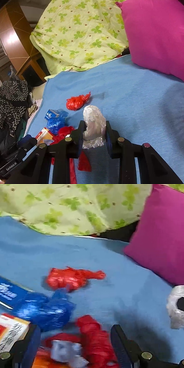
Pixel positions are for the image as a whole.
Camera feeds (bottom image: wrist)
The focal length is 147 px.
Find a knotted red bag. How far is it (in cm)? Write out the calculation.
Pixel: (72, 278)
Opposite edges: (74, 290), (76, 269)
Size in pixels = √((76 - 74)² + (290 - 269)²) = 21 px
Actual size ≈ 4.6 cm
Depth = focal length × actual size / size in pixels = 147 × 4.6 / 21 = 32.2 cm
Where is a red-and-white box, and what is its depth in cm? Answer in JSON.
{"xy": [1, 338], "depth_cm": 16.4}
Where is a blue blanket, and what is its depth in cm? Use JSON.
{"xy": [122, 298], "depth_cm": 33.6}
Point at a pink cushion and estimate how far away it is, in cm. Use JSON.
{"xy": [181, 239], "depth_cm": 36.7}
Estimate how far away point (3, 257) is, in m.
0.411
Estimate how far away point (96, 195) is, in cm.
79.0
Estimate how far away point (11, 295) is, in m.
0.252
